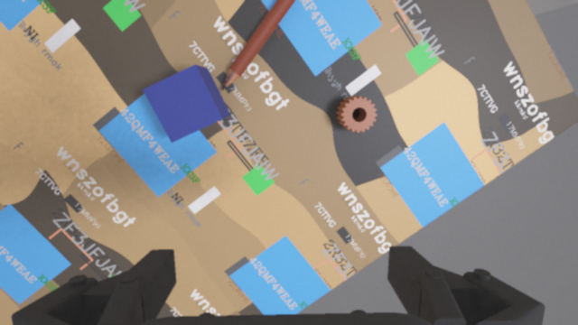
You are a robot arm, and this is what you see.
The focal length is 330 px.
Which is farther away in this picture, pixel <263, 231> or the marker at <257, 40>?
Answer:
pixel <263, 231>
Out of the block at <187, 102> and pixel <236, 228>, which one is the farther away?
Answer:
pixel <236, 228>
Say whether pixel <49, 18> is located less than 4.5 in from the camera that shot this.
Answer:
No
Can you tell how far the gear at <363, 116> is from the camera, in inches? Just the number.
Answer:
11.3
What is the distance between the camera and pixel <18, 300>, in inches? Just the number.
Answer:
13.0
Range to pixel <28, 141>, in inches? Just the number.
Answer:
11.7
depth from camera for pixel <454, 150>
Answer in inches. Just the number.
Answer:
12.3
